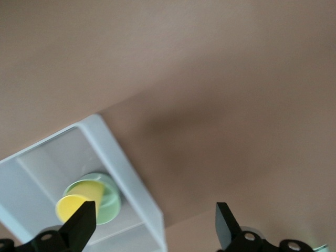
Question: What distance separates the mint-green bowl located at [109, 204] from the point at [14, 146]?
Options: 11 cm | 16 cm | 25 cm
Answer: 25 cm

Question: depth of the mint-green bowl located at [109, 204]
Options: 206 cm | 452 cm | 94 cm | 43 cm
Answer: 43 cm

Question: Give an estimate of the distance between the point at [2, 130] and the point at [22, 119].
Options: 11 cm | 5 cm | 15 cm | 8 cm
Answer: 5 cm

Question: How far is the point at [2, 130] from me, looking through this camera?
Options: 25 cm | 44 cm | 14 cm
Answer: 44 cm

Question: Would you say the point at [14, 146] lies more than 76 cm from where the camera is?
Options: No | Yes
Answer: No

